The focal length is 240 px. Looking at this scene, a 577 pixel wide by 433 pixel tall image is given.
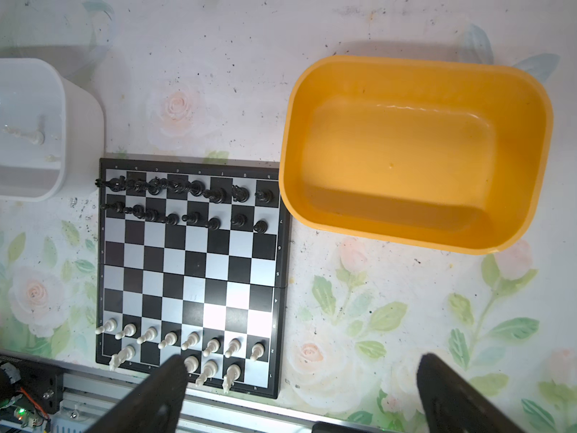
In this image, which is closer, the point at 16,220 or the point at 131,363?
the point at 131,363

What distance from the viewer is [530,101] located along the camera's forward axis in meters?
0.218

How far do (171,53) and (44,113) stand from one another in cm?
22.2

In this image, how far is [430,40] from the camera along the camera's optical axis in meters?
0.289

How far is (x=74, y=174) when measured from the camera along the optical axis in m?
0.335

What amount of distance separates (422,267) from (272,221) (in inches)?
7.71

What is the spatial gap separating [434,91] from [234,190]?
24.4 centimetres

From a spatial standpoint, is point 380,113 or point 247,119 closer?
point 380,113

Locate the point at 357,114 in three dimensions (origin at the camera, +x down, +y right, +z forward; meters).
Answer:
(-0.118, 0.086, 0.302)

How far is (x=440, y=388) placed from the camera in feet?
0.238

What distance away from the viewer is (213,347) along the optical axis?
322 millimetres

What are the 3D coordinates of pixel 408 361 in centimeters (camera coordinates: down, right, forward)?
(17.4, 15.3, 29.3)

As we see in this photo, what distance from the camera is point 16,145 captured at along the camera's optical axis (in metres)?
0.415

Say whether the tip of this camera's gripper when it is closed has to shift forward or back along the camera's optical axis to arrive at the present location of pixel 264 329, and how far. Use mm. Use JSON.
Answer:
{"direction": "forward", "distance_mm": 224}

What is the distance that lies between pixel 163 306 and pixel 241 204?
0.582 ft

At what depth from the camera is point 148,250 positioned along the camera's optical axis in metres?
0.351

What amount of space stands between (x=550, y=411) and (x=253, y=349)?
36.6 cm

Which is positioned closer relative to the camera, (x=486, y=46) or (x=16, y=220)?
(x=486, y=46)

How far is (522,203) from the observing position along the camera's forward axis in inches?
8.66

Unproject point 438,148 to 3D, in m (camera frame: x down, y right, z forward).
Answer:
(-0.076, 0.180, 0.283)

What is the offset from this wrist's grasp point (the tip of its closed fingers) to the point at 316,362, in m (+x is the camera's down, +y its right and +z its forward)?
(0.130, 0.033, 0.226)

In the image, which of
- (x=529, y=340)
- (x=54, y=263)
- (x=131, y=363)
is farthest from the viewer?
(x=54, y=263)

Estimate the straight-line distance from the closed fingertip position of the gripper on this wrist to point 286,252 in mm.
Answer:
219

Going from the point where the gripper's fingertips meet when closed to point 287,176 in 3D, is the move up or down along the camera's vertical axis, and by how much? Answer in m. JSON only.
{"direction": "up", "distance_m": 0.094}

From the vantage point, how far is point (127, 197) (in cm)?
35.7

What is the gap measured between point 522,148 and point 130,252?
0.487m

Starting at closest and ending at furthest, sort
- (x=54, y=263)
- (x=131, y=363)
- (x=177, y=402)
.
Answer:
(x=177, y=402) < (x=131, y=363) < (x=54, y=263)
